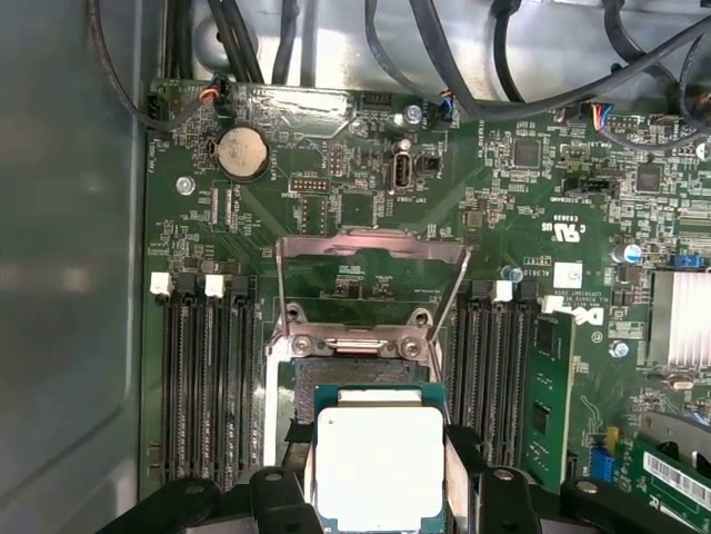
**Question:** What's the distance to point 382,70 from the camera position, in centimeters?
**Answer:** 20.3cm

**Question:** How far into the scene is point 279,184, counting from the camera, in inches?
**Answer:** 7.4in

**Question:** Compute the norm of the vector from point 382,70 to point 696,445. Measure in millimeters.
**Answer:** 196mm

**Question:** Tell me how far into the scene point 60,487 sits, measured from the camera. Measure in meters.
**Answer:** 0.136m

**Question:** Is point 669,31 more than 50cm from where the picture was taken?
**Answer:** no

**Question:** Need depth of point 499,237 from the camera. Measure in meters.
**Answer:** 0.196m

